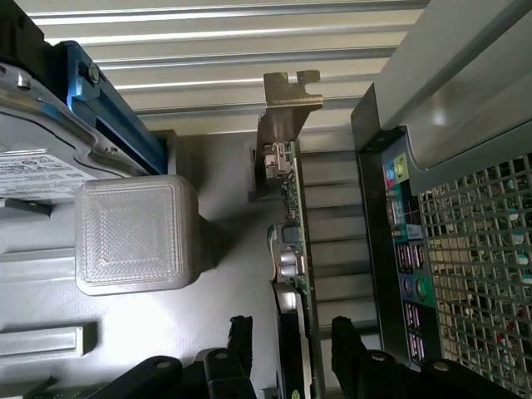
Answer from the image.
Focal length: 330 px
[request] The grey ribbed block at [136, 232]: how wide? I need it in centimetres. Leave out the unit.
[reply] 3.0
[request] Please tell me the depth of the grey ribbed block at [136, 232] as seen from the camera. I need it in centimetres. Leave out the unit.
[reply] 7.8
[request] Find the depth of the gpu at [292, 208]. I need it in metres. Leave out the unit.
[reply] 0.158
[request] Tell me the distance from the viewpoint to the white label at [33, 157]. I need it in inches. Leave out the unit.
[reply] 4.9
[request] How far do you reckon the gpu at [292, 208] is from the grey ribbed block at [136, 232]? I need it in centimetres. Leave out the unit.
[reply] 9.2
